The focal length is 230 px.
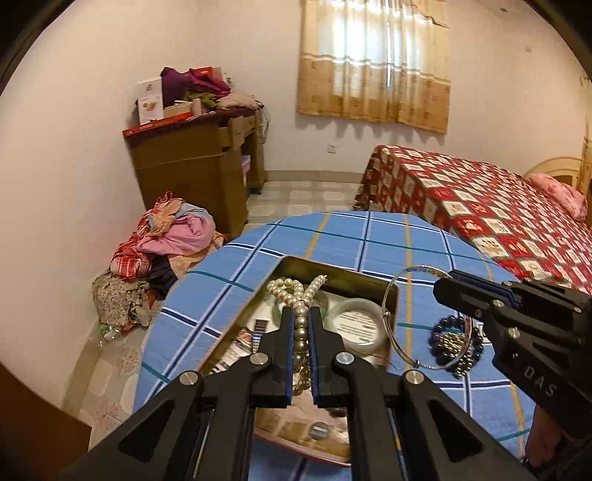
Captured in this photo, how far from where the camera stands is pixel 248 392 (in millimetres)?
62

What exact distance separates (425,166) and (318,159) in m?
1.435

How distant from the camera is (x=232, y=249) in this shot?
0.354m

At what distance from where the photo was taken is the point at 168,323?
23.8 centimetres

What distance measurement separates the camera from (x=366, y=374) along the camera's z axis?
0.069 m

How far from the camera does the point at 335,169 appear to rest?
2.194 meters

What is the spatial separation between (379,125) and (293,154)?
35.77 inches

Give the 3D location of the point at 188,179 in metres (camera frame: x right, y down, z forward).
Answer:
(-0.589, -0.405, 1.065)

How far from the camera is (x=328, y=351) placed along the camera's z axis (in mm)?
85

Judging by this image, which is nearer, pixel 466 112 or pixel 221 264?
pixel 221 264

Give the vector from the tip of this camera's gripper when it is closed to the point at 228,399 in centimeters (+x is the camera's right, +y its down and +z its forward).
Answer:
(-2.1, 0.9, -7.3)

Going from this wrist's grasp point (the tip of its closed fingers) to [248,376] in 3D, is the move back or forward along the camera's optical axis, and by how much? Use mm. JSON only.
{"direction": "back", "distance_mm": 61}

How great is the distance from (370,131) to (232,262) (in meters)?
2.137

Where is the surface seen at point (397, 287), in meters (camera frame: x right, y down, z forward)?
(0.111, 0.036, 0.239)

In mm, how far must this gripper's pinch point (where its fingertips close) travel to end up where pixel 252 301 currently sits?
115

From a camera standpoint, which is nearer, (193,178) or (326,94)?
(193,178)

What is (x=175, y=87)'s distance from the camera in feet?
2.857

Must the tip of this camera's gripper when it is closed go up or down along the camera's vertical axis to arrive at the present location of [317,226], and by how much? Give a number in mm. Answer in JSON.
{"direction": "up", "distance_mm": 86}

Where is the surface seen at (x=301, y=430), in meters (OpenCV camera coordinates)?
(0.002, 0.154, 0.158)

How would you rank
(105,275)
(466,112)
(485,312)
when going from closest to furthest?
(485,312) → (105,275) → (466,112)

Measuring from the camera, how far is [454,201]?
0.572 m

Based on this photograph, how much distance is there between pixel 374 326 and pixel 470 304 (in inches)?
6.34

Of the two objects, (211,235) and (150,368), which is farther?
(211,235)

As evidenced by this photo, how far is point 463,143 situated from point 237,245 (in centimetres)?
262.3

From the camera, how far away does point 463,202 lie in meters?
0.561

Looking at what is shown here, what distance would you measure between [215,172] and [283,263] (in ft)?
3.163

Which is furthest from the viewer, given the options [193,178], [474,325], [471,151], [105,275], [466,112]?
[471,151]
